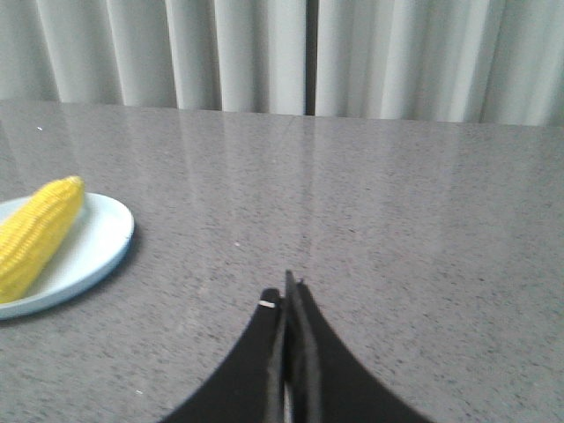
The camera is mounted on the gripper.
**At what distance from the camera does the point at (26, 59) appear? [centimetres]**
85.2cm

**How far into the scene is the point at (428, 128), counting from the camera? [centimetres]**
69.9cm

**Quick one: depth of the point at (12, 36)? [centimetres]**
82.9cm

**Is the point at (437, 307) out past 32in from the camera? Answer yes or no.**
no

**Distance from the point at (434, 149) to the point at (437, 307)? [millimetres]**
333mm

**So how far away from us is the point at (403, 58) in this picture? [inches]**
27.5in

